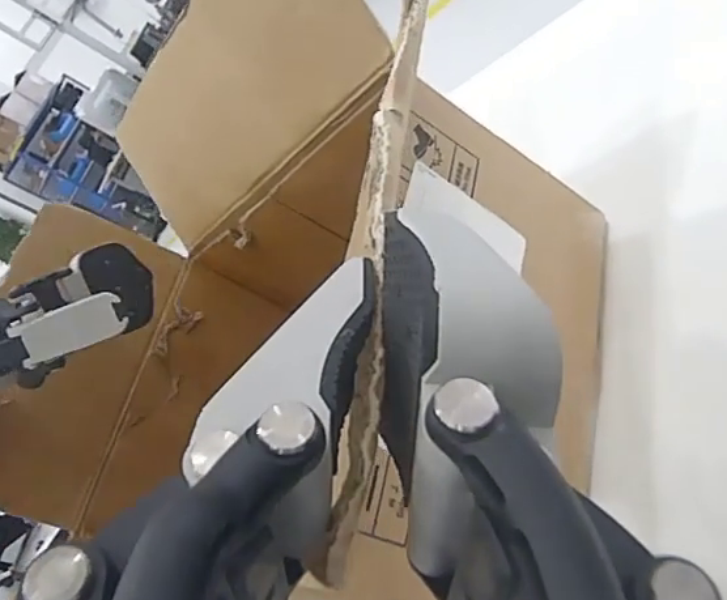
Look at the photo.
the spot at column 288, row 279-the spot at column 493, row 471 closer to camera: the spot at column 493, row 471
excess range of the spot at column 658, row 63 relative to the spot at column 371, row 98: 7.3 cm
the spot at column 263, row 311 depth value: 54.0 cm
true distance the spot at column 275, row 288 to the spot at column 493, row 471: 46.5 cm
